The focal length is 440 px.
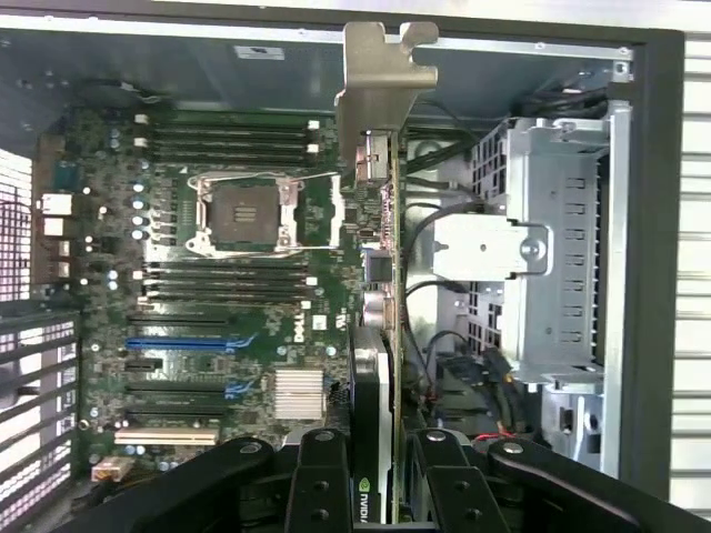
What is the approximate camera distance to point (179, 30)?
0.795ft

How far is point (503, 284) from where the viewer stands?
32.5 centimetres

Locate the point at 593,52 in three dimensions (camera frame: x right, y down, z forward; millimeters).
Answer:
(143, -131, 258)

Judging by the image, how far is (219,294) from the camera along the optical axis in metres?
0.389

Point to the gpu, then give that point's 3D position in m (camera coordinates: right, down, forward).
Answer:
(383, 323), at (0.010, 0.018, 0.149)

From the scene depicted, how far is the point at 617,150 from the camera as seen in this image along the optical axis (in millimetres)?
254

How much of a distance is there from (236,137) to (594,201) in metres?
0.299

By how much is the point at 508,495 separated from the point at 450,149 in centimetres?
35.8

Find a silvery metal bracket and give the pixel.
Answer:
(383, 78)

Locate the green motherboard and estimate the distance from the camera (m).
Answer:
(222, 278), 0.389 m

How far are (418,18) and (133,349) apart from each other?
1.131 feet

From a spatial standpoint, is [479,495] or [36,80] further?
[36,80]

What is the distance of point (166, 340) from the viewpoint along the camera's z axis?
388 mm

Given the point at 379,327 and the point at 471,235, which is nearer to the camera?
the point at 379,327

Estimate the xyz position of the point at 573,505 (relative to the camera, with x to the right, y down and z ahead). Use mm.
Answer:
(43, 46, 85)

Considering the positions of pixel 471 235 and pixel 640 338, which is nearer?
pixel 640 338

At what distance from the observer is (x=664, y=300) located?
25.6 cm

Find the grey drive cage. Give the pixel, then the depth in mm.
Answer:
[556,243], 322 mm

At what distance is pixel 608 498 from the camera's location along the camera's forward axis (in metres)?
0.081

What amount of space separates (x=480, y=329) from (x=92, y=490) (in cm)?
33.6

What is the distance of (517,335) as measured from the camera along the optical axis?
0.323 m
